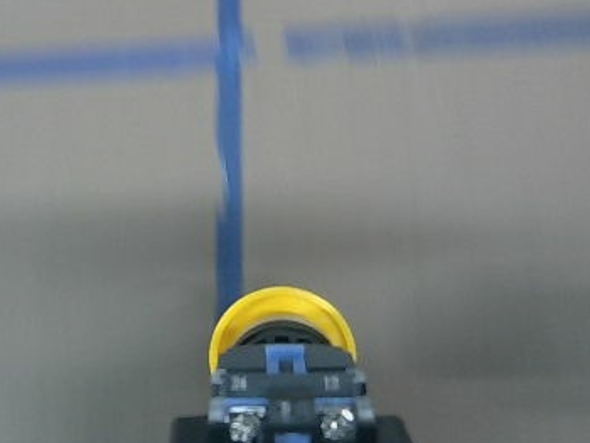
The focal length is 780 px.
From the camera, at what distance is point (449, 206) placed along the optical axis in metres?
0.296

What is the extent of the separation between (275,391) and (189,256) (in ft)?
0.507

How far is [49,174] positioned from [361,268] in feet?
0.424

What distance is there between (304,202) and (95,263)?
84mm

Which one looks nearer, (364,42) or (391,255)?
(391,255)

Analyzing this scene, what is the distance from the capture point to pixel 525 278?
288mm

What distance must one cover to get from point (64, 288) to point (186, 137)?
76 mm

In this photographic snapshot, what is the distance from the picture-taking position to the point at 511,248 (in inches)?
11.45

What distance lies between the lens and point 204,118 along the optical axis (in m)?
0.310

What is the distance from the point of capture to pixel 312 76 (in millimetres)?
312

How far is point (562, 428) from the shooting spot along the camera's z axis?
27.5cm

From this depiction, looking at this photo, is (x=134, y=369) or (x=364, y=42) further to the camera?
(x=364, y=42)

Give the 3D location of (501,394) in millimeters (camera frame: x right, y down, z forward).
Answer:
(70, 59, 278)

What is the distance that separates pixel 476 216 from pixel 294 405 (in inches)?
6.59

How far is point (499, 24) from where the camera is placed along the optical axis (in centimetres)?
31.3

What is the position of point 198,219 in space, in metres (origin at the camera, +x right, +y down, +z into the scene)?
(-0.037, -0.001, 0.300)

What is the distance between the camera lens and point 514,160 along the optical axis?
299 millimetres

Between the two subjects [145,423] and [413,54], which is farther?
[413,54]

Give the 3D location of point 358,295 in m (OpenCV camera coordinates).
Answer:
(0.023, 0.027, 0.290)

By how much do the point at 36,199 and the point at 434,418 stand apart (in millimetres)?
171

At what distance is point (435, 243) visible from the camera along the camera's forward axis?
293 millimetres
